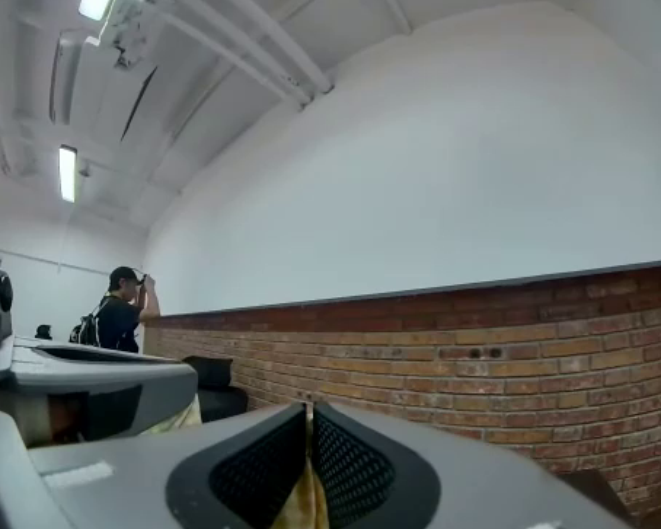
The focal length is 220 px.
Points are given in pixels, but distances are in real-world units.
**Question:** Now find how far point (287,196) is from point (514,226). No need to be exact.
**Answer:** Around 108 centimetres.

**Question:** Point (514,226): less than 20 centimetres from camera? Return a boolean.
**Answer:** false

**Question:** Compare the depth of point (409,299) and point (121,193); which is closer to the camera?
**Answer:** It's point (409,299).

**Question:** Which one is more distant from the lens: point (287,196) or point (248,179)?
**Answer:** Point (248,179), it's more distant.

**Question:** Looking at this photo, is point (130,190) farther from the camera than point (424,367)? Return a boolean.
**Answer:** true

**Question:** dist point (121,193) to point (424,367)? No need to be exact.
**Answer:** Estimated: 417 centimetres.

